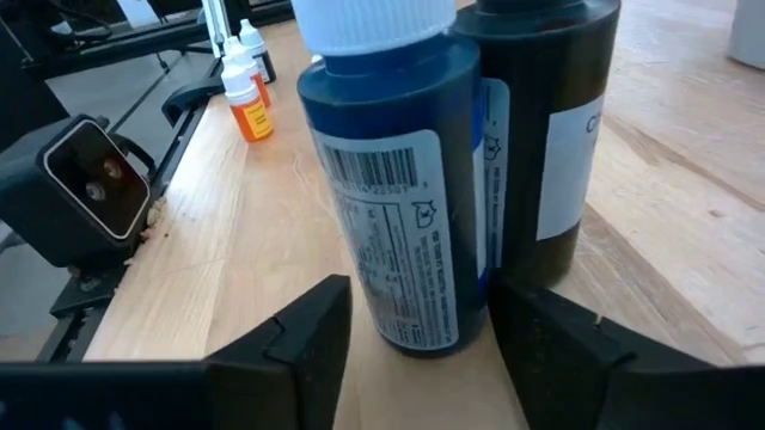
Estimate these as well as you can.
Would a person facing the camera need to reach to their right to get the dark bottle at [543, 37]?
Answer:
no
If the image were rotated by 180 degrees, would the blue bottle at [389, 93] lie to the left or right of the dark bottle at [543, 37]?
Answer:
right
